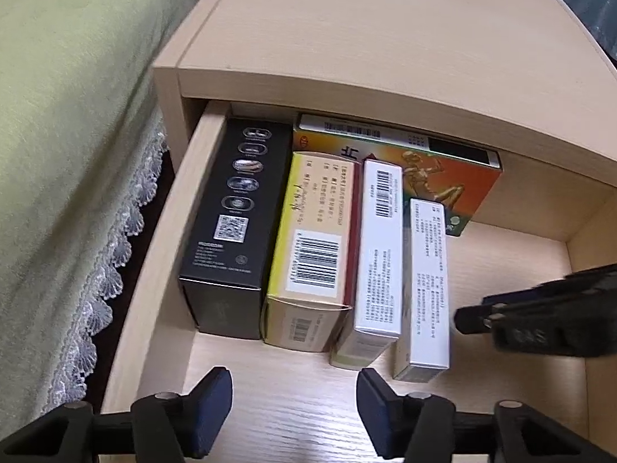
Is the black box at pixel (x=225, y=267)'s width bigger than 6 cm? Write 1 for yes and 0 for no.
0
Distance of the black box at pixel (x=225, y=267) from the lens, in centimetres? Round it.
Looks like 22 cm.
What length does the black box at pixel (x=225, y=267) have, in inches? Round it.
It measures roughly 6 in.
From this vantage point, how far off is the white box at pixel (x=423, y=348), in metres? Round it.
The depth is 0.23 m.
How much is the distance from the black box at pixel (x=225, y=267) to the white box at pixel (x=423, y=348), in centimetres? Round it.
approx 12 cm
